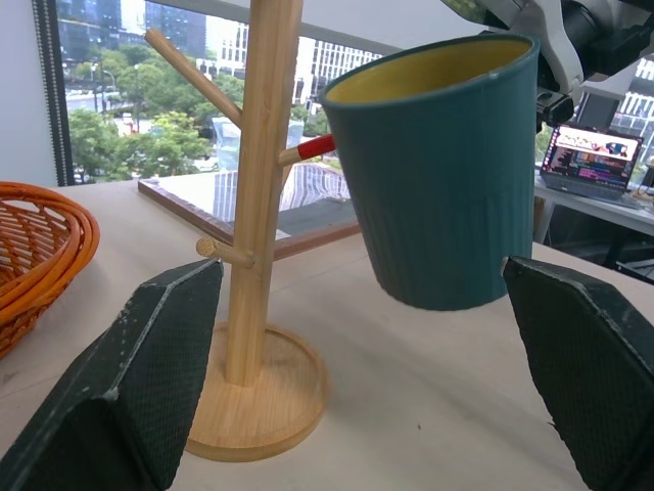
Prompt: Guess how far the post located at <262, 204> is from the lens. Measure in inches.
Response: 8.3 in

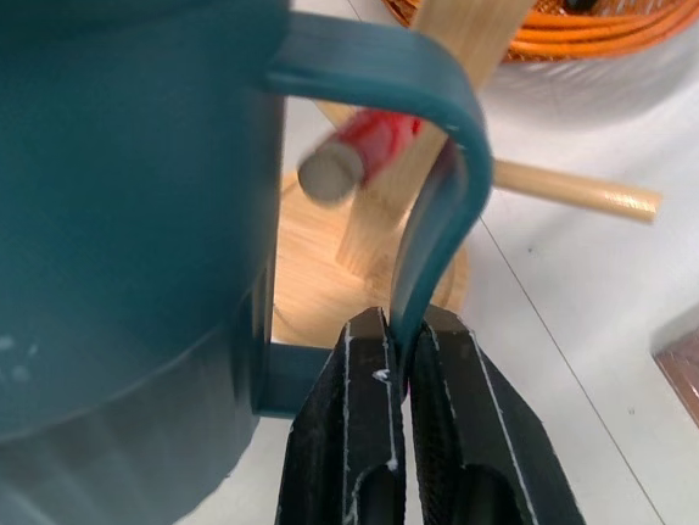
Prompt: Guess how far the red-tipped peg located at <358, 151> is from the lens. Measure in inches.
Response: 3.6 in

